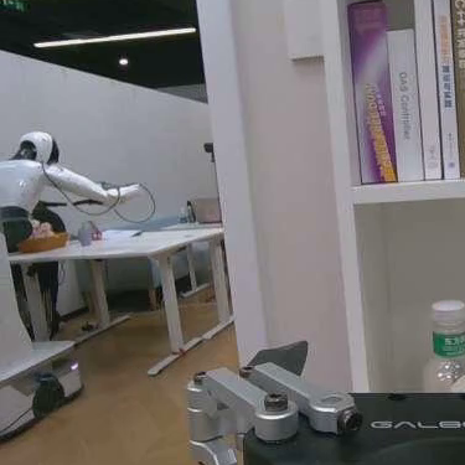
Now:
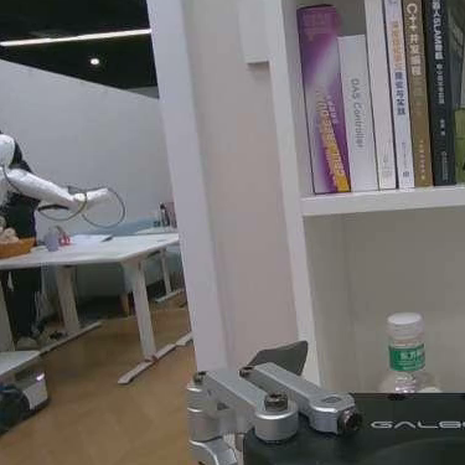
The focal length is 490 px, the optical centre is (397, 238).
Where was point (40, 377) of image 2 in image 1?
[74, 367]
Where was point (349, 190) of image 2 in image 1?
[395, 180]
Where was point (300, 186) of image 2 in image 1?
[351, 176]
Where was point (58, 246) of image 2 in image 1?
[91, 240]
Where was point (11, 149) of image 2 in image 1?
[49, 146]
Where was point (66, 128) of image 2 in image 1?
[98, 126]
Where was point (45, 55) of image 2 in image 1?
[76, 55]
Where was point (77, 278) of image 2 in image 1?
[108, 272]
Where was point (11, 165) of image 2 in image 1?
[49, 161]
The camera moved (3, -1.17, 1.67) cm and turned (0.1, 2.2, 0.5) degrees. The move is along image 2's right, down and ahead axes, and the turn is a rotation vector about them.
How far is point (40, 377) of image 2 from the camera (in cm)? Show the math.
Same point in image 1: (74, 367)
Lens distortion: small
Corrected for the turn = (74, 367) rotated by (-0.1, -2.2, -0.5) degrees = (47, 374)
Shift in x = 47 - 40 = 7 px, too small to triangulate
Depth ≈ 250.7 cm
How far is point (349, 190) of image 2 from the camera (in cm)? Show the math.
Same point in image 1: (395, 180)
Lens distortion: small
Corrected for the turn = (395, 180) rotated by (-0.1, -2.2, -0.5) degrees = (376, 181)
Shift in x = 376 - 349 = 27 px
Pixels from centre = 376 - 397 = -21 px
Depth = (focal length * move right - pixels from centre * move ahead) / shift = (490 * 3 - (-21) * 1.67) / 27 = (1470 - (-35.07)) / 27 = 1505.07 / 27 = 55.7 cm
